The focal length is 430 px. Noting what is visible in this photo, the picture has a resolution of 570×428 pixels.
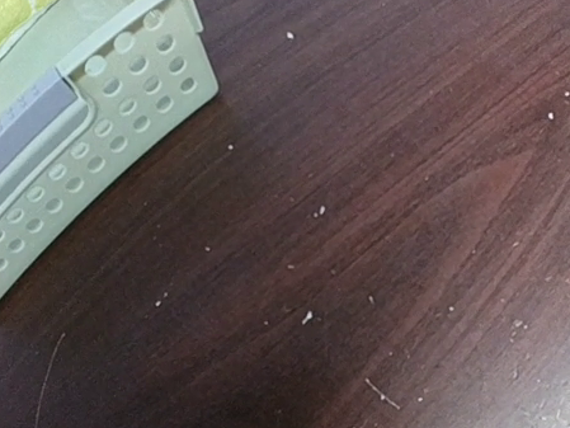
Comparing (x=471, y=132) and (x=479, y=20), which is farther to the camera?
(x=479, y=20)

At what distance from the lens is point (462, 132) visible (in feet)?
0.632

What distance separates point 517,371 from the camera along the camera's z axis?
14.8 cm

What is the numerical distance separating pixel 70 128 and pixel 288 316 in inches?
4.86

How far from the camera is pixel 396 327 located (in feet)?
0.542

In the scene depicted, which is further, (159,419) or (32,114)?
(159,419)

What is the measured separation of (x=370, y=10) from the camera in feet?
0.767

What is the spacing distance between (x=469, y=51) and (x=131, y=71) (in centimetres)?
17.4

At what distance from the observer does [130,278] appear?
0.196 meters

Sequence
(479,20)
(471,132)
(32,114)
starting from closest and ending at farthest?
(32,114), (471,132), (479,20)

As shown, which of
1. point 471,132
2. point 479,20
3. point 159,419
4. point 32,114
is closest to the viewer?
point 32,114

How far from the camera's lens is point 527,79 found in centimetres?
19.8

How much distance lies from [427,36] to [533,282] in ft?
0.482

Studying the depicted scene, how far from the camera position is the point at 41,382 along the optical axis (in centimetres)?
18.5

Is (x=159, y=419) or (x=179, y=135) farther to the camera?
(x=179, y=135)

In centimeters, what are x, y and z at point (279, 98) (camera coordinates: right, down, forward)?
(-0.3, -6.0, 21.8)

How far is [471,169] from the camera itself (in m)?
0.185

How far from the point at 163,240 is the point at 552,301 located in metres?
0.181

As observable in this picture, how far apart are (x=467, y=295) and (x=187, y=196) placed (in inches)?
5.42

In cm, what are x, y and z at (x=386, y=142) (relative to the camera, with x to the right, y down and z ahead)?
(4.8, -3.4, 19.7)

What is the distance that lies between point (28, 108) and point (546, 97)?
240 mm

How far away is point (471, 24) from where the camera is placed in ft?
0.717

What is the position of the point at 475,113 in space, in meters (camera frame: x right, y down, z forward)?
(0.094, -0.052, 0.195)
